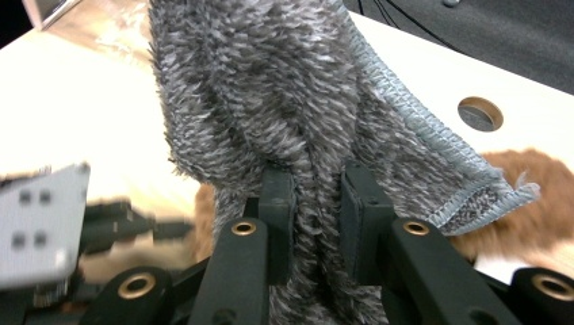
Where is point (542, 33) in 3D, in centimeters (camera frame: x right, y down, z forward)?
(116.7, -58.9, 133.6)

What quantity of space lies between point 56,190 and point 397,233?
0.518 ft

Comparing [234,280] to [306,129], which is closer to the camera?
[234,280]

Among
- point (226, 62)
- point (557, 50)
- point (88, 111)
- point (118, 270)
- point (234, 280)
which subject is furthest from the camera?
point (557, 50)

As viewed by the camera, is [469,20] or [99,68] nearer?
[99,68]

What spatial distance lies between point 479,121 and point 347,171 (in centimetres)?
31.7

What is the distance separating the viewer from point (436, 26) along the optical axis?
136.3 cm

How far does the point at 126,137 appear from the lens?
0.316 metres

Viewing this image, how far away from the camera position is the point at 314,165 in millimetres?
89

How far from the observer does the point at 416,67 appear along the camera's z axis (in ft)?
1.202

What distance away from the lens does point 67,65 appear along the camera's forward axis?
1.197 feet

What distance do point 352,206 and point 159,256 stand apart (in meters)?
0.232

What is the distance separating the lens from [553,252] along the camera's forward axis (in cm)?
25.7

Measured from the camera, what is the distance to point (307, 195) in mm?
91

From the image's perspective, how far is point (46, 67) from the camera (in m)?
0.363

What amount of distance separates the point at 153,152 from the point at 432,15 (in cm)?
154.1

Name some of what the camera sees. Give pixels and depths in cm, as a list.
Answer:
- cloth [271, 81]: 8.1 cm

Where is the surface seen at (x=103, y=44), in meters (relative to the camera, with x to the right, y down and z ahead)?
(-0.241, -0.156, 0.384)
